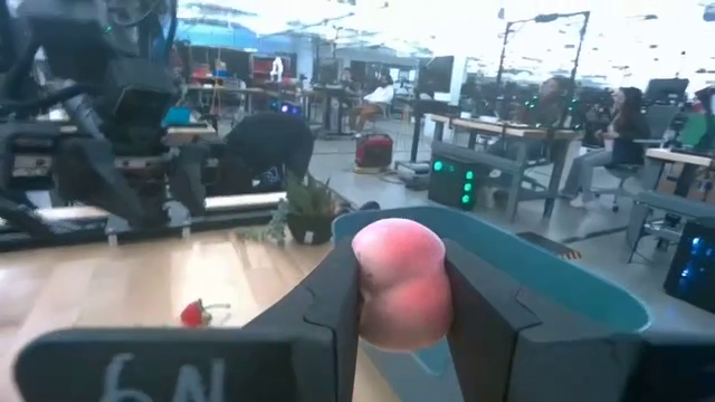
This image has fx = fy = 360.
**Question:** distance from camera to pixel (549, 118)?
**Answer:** 11.4 ft

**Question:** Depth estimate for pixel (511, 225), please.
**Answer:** 10.8 ft

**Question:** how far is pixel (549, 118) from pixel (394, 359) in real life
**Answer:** 12.3 ft

